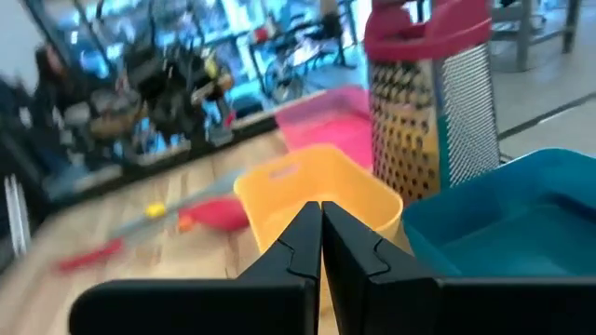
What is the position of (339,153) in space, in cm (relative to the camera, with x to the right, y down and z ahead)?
(5.6, -1.5, 38.9)

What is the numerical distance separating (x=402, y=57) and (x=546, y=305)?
29.6 cm

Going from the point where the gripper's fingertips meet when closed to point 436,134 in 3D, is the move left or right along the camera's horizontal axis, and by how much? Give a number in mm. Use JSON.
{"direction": "right", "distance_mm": 129}

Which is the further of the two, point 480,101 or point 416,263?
point 480,101

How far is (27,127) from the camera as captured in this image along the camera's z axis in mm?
631

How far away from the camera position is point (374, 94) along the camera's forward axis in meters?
0.356

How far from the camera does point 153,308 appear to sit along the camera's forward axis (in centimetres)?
3.6

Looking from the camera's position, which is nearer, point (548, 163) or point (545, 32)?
point (548, 163)

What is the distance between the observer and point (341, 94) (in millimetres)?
705

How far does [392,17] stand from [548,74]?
3.033m

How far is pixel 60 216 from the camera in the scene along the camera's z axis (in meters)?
0.660

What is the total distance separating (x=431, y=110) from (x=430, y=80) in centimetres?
3.0

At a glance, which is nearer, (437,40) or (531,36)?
(437,40)

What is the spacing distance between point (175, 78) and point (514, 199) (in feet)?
1.653

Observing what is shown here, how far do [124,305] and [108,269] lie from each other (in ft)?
1.643

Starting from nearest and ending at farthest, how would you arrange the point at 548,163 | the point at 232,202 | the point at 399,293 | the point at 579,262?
1. the point at 399,293
2. the point at 579,262
3. the point at 548,163
4. the point at 232,202

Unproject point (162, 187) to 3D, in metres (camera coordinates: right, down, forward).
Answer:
(-0.284, 0.048, 0.644)

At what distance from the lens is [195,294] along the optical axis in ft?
0.115

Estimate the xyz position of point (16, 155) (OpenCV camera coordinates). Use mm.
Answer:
(-568, -18, 610)

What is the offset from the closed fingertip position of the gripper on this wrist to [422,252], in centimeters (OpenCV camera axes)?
(10.1, 5.9, 15.5)

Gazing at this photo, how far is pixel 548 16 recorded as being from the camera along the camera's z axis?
315.3 centimetres

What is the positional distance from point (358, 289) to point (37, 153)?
0.850 metres

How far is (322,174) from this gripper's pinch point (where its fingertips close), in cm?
33.4

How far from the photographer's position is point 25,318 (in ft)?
1.296

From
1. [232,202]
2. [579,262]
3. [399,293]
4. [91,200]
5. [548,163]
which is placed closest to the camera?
[399,293]

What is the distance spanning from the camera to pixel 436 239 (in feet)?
0.960

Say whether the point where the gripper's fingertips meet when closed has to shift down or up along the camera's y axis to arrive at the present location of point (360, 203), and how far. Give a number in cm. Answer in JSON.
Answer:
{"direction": "down", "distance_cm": 2.8}
